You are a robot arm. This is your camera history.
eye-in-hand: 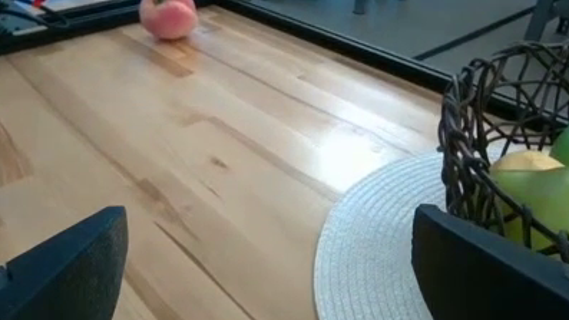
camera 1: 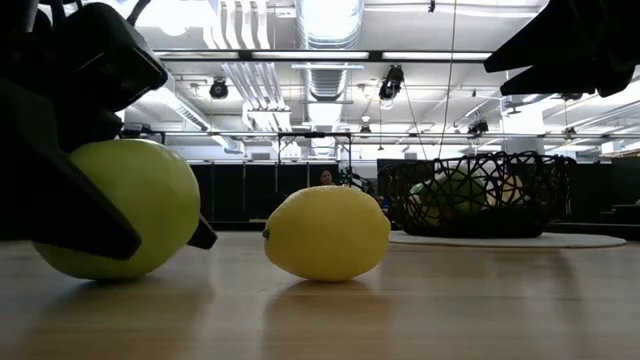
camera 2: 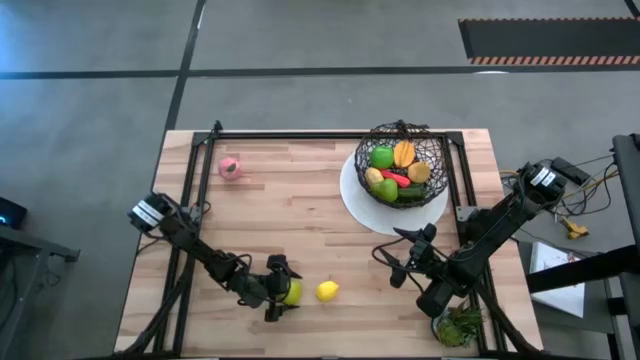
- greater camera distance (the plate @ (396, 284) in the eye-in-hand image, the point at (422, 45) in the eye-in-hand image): the point at (422, 45) in the eye-in-hand image
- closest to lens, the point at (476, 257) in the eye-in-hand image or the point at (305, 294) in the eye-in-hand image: the point at (476, 257) in the eye-in-hand image
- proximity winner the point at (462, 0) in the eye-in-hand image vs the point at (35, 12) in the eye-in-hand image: the point at (35, 12) in the eye-in-hand image
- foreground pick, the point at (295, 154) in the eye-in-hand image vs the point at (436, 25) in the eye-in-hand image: the point at (295, 154) in the eye-in-hand image
